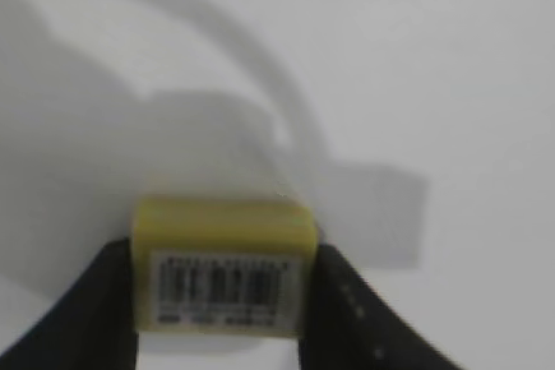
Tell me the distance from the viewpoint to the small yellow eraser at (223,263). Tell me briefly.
10.8 centimeters or so.
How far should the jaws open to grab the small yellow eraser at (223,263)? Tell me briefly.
Just about 3.1 centimeters.
